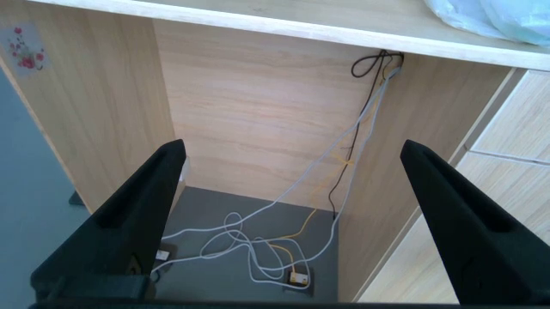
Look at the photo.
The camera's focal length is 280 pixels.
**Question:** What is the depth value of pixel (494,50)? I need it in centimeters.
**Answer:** 34.7 centimeters

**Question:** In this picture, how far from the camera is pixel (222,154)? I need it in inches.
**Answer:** 48.5 inches

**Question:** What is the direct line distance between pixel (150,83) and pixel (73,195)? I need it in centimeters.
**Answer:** 83.4 centimeters

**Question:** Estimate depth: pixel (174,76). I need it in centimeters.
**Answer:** 101.7 centimeters

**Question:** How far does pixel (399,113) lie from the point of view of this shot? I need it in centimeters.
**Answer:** 76.3 centimeters

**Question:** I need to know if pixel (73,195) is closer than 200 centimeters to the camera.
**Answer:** yes

